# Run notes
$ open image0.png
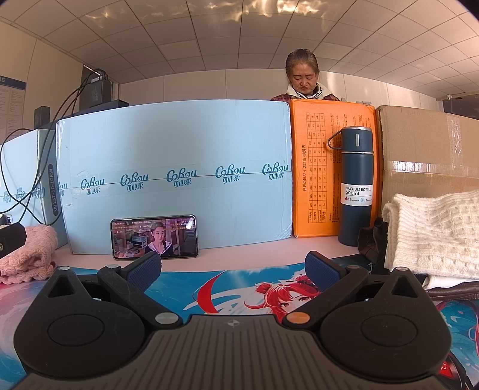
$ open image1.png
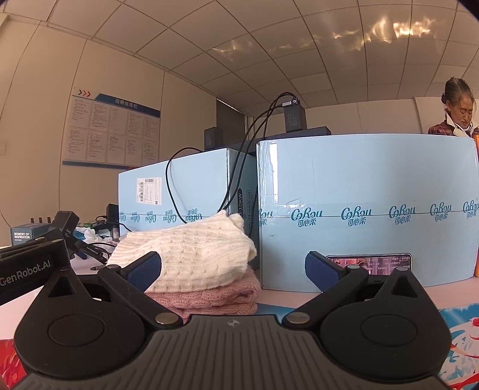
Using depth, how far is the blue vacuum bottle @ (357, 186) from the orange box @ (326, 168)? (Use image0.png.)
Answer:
8.2 centimeters
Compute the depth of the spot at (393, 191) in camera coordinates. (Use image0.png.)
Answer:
38.1 centimeters
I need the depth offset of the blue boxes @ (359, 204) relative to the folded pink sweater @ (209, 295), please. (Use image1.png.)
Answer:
6.0 centimeters
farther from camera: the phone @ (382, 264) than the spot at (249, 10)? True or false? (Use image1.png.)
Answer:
false
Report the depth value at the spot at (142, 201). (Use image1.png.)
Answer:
62.3 centimeters
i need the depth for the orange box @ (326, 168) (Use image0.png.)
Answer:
42.5 centimeters
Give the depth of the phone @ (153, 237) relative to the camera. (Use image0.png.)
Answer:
37.8 centimeters
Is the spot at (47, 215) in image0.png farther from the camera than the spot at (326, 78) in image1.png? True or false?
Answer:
false
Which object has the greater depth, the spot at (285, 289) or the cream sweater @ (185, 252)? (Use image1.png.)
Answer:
the spot at (285, 289)
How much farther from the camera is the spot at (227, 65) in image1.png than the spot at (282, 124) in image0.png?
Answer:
215.8 centimeters
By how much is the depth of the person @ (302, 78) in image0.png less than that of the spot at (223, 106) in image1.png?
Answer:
291.5 centimeters
